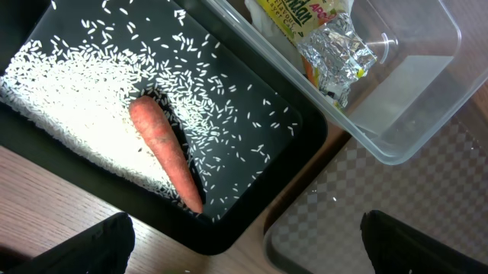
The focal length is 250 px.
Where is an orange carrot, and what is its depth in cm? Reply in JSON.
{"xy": [148, 117], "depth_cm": 21.8}
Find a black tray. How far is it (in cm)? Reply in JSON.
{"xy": [209, 237], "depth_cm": 28.3}
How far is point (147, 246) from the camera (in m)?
0.291
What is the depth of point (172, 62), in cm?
23.2
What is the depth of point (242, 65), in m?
0.243
